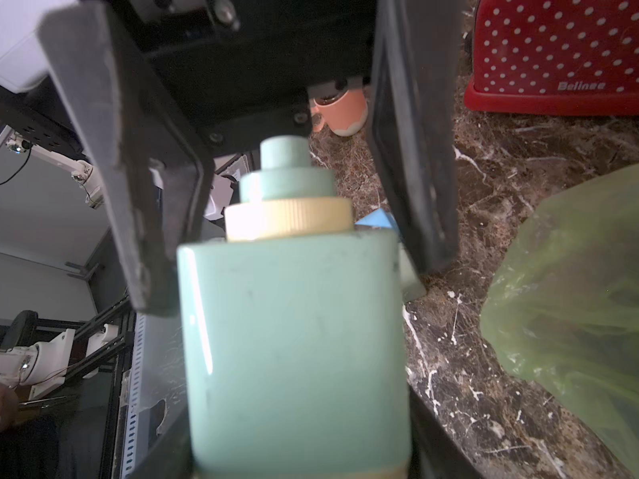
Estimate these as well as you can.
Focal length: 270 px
Depth to pixel (507, 435), please.
a. 0.719 metres b. 0.470 metres c. 0.202 metres d. 0.308 metres
d. 0.308 metres
Nearer to camera: pixel (530, 227), or pixel (439, 55)?
a. pixel (530, 227) b. pixel (439, 55)
b. pixel (439, 55)
Depth estimate for pixel (591, 459), please.
a. 0.277 metres b. 0.438 metres
a. 0.277 metres
Which is more close to camera, pixel (588, 198) or pixel (139, 141)?
a. pixel (139, 141) b. pixel (588, 198)
a. pixel (139, 141)
How far off is pixel (120, 416) from whoever took this picture?
a. 5.266 metres b. 0.596 metres c. 1.233 metres d. 2.548 metres
b. 0.596 metres
